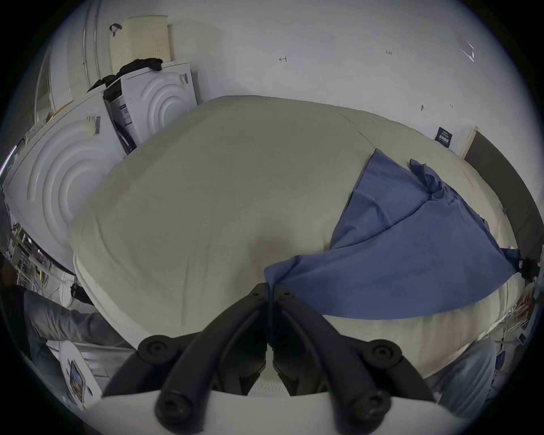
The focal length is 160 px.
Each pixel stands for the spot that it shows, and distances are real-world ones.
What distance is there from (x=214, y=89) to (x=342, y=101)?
0.891m

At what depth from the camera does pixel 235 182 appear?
0.281 m

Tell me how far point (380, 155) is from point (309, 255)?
13.92 inches

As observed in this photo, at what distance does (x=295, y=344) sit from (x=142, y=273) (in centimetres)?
22.7

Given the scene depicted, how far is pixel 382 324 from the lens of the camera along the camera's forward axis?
13.5cm

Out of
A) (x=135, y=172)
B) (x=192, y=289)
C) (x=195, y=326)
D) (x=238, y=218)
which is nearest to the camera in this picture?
(x=195, y=326)

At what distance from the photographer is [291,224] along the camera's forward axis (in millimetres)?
224

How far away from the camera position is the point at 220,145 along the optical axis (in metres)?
0.377

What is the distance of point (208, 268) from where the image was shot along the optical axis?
0.607 ft

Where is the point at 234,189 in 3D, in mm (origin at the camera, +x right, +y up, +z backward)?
(-65, 50, -271)

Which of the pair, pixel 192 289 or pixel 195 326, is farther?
pixel 192 289

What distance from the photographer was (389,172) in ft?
0.966

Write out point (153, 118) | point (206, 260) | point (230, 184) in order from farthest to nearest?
point (153, 118), point (230, 184), point (206, 260)

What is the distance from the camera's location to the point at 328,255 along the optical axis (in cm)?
18.0

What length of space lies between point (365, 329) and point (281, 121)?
1.872 ft

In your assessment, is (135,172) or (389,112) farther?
(389,112)

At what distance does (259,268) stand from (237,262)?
2.9 cm

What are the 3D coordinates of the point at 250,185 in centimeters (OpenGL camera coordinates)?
(-3.9, 5.8, -27.6)

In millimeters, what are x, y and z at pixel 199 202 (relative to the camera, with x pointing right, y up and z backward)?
(-122, 26, -253)

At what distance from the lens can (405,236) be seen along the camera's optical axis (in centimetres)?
18.8

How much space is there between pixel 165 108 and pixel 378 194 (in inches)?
40.56

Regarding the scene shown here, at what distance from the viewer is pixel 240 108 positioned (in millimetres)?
608

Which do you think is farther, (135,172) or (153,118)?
(153,118)
